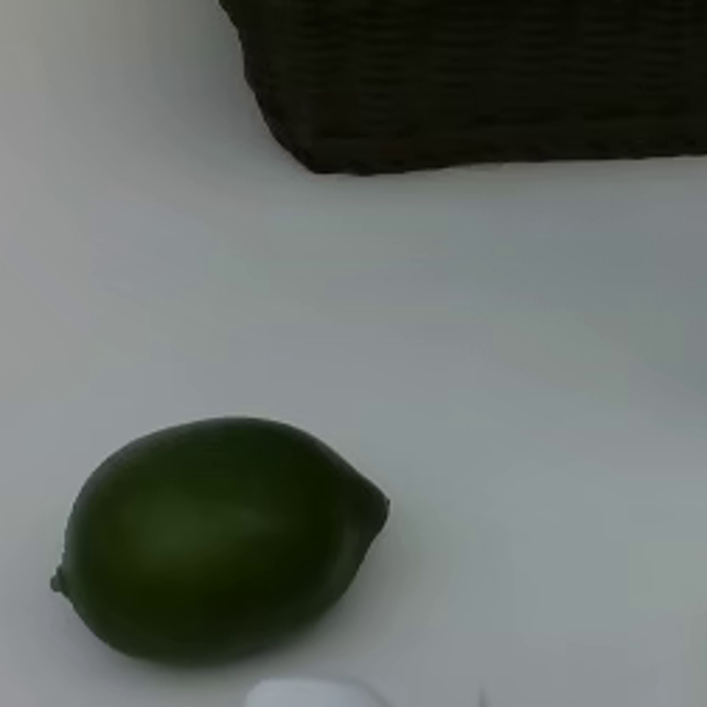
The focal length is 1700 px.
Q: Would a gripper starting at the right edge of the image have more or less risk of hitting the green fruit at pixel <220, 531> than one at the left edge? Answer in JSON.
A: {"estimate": "less"}
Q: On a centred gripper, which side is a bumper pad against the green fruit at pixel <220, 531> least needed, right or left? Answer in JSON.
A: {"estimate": "right"}
